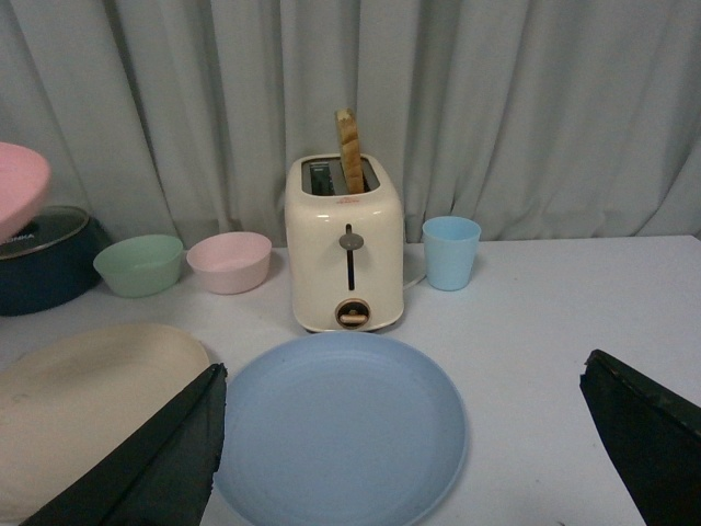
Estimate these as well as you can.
Camera-frame coordinates of the toaster (x right, y down, z forward), in meters?
Answer:
(-0.006, -0.032, 0.433)
